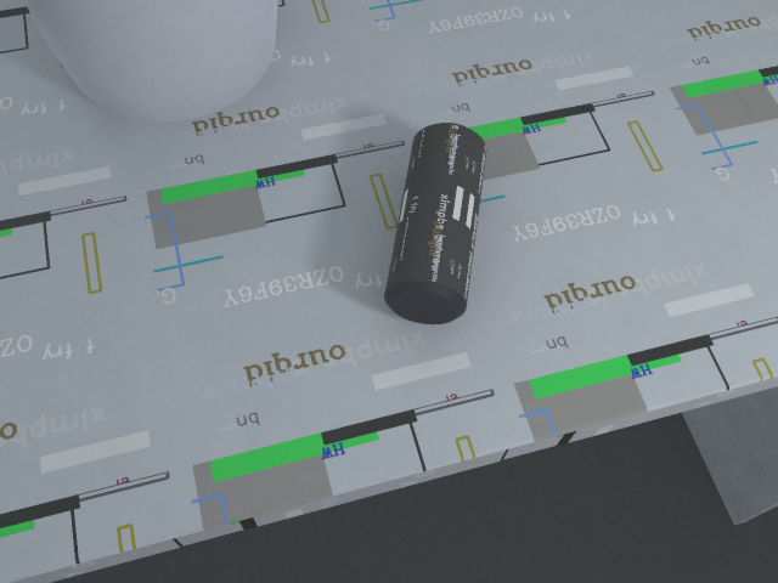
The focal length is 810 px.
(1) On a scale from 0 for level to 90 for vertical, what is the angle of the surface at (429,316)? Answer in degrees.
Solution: 90
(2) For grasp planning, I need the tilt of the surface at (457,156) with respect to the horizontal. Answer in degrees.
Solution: 14
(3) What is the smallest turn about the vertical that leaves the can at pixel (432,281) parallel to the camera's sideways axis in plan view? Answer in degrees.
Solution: 81
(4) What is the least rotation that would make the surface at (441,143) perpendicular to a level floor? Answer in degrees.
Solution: 78
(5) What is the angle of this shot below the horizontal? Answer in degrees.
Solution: 62
